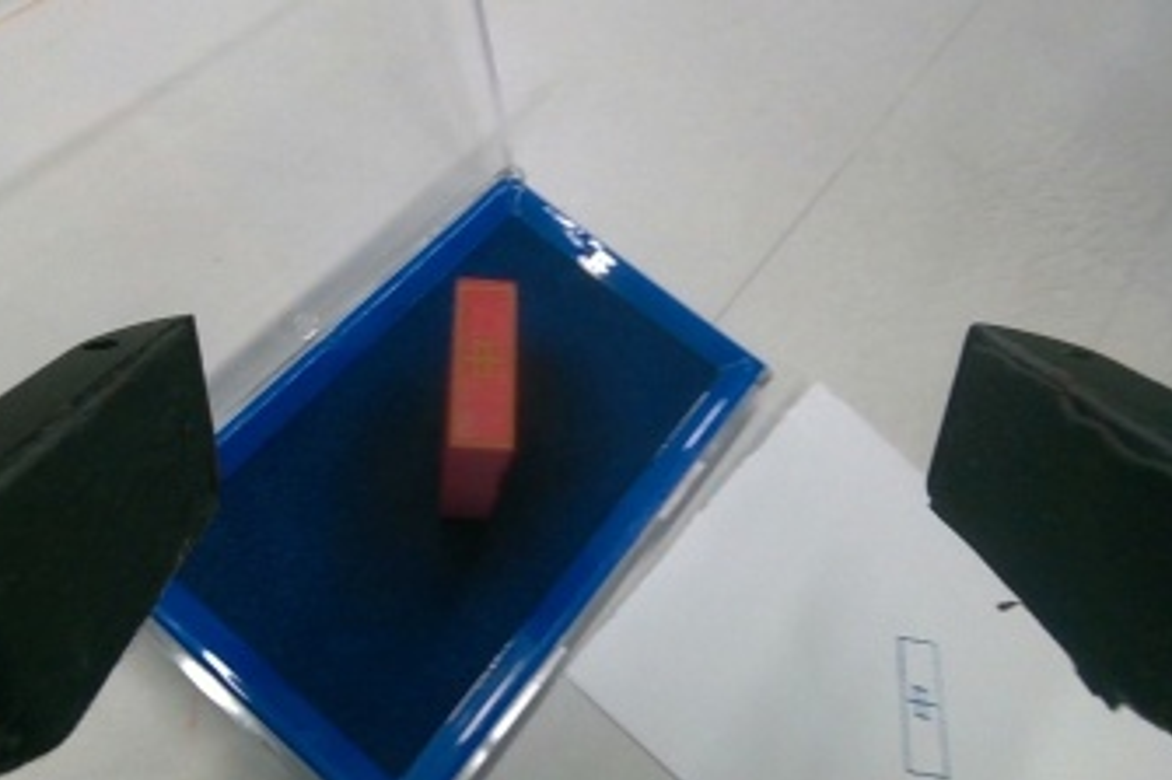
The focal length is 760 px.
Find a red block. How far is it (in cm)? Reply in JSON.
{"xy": [481, 400], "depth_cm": 12.9}
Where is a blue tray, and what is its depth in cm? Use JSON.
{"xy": [306, 578], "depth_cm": 15.3}
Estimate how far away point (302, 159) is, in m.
0.21
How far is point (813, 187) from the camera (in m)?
0.23
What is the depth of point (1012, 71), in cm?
27.2
